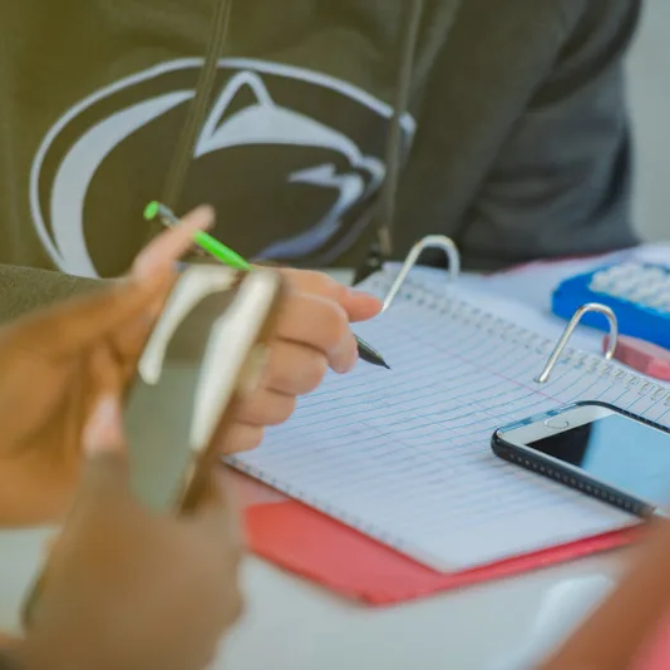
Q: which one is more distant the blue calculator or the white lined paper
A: blue calculator
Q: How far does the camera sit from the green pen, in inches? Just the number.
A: 30.5
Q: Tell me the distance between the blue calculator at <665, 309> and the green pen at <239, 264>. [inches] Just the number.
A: 11.2
